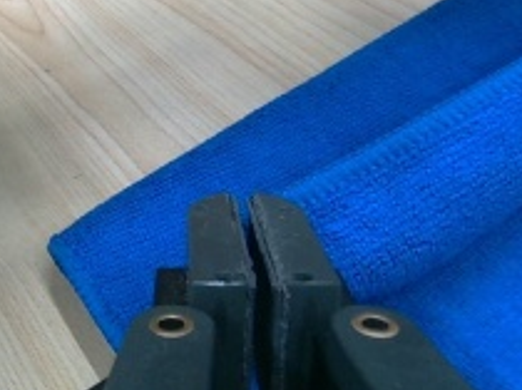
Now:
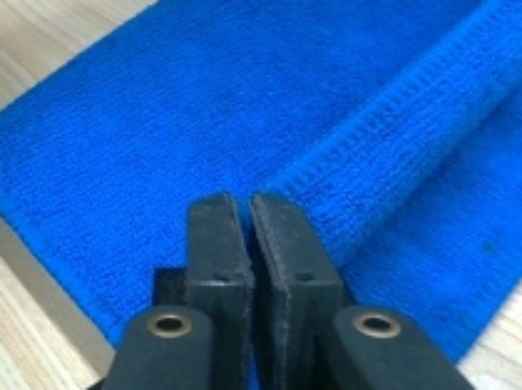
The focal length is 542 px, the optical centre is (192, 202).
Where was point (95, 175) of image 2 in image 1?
hidden
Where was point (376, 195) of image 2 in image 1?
moved
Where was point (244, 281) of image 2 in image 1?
on the gripper
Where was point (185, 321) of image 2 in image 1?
on the gripper
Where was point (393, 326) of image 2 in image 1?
on the gripper
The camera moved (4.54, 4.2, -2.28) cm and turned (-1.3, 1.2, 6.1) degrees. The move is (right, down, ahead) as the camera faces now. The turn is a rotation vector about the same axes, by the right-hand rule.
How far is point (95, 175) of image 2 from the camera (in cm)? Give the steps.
Same point in image 1: hidden, so can't triangulate
Depth by eye: about 17.0 cm
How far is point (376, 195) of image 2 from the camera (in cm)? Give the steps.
Same point in image 1: it moved, so can't triangulate
Depth by eye: about 12.2 cm
